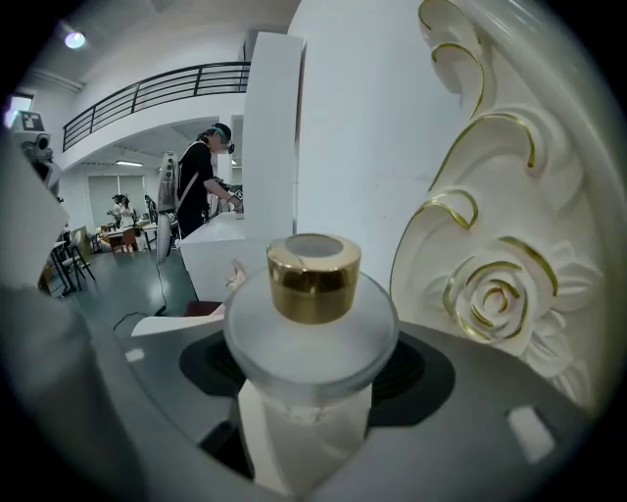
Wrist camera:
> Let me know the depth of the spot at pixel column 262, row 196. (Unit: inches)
28.1 inches
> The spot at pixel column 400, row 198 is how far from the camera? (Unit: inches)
7.2 inches
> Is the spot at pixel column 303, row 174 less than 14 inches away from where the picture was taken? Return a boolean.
false
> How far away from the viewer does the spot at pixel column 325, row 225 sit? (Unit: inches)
17.7 inches
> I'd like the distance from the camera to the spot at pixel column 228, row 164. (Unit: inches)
98.7 inches
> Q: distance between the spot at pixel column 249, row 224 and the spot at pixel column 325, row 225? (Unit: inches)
18.9 inches
